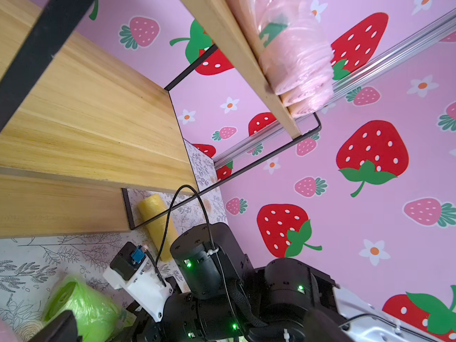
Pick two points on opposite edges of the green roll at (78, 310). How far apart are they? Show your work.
Real size ≈ 9.2 cm
Edges: (52, 295), (113, 330)
Size in pixels = √((113 - 52)² + (330 - 295)²) = 70 px
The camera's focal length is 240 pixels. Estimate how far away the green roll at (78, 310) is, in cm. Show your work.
Depth = focal length · real size / size in pixels = 240 · 9.2 / 70 = 31.5 cm
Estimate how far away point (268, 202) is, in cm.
81.8
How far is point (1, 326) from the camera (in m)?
0.258
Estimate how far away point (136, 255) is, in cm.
28.3
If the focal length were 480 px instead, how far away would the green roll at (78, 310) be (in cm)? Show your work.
Depth = focal length · real size / size in pixels = 480 · 9.2 / 70 = 63.1 cm
